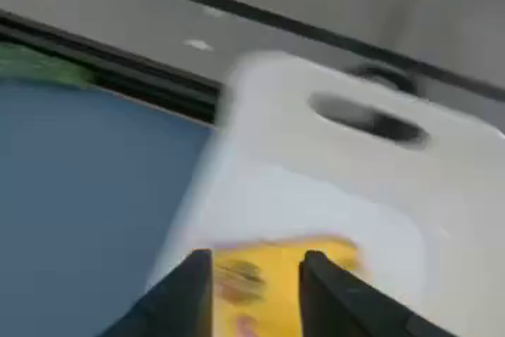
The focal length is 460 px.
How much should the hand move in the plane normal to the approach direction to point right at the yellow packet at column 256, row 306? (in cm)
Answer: 0.8 cm right and 7.4 cm down
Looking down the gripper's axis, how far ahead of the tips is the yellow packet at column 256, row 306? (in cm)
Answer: 9.0 cm
